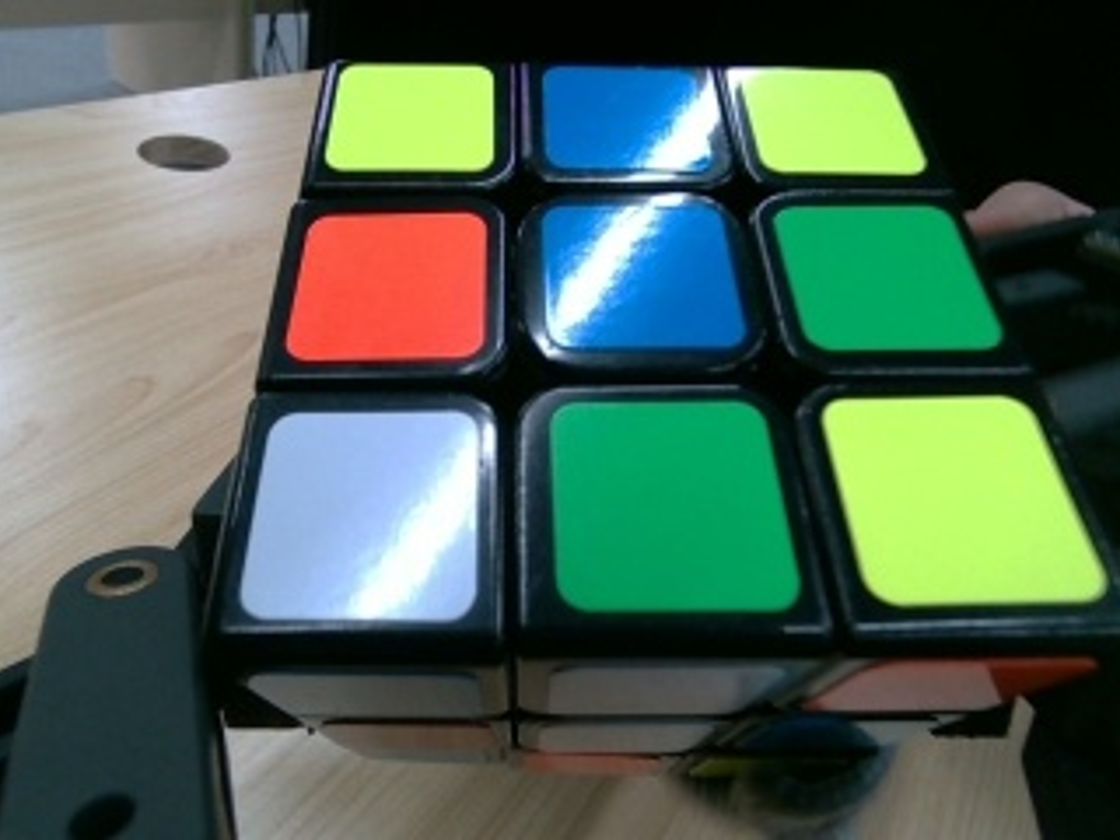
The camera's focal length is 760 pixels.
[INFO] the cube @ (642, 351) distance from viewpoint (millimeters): 72
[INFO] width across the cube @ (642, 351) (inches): 0.9
